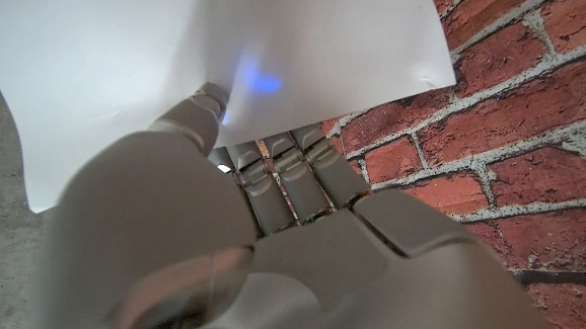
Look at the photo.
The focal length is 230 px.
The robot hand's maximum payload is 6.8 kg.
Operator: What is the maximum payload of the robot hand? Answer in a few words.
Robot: 6.8 kg
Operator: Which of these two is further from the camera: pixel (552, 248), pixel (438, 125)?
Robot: Pixel (438, 125)
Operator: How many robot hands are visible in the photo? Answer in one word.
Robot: One
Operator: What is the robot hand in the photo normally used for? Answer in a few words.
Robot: Gripping and handling objects
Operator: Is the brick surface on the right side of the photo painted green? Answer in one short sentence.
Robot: No, the bricks are red.
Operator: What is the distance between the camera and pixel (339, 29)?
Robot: Roughly 14.3 cm
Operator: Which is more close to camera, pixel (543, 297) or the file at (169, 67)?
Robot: The file at (169, 67)
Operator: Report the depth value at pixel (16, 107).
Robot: Roughly 13.6 cm
